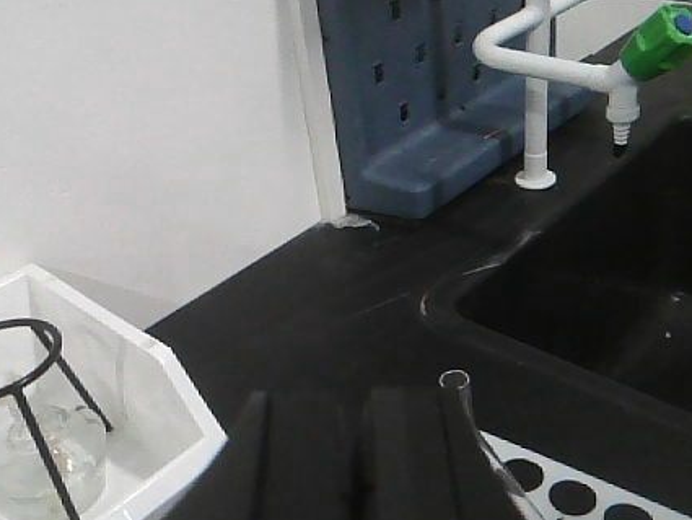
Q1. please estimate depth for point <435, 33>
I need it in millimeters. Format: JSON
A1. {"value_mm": 885}

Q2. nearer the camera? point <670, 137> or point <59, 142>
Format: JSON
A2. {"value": "point <59, 142>"}

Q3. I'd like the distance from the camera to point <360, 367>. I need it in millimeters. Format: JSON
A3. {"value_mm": 663}

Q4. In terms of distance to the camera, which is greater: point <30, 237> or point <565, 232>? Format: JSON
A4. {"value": "point <565, 232>"}

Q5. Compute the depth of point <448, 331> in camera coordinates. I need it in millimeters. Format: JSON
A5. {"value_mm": 689}

